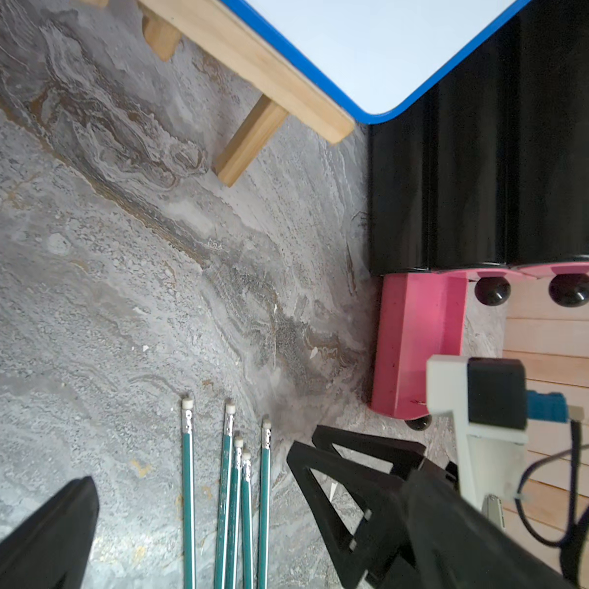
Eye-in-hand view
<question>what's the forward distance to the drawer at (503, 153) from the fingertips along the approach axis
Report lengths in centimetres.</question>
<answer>22.2</answer>
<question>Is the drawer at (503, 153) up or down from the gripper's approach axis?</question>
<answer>up</answer>
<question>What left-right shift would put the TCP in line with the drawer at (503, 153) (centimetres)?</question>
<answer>right: 20.2</answer>
